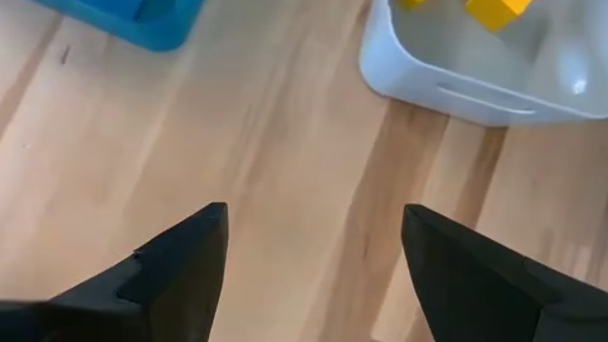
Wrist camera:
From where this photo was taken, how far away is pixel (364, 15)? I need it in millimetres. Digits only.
285
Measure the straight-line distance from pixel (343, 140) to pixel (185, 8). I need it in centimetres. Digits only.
12.9
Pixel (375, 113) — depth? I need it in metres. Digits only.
0.282
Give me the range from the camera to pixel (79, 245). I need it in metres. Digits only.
0.249
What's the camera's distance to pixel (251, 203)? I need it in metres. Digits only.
0.267
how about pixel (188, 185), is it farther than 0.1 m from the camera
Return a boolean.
True
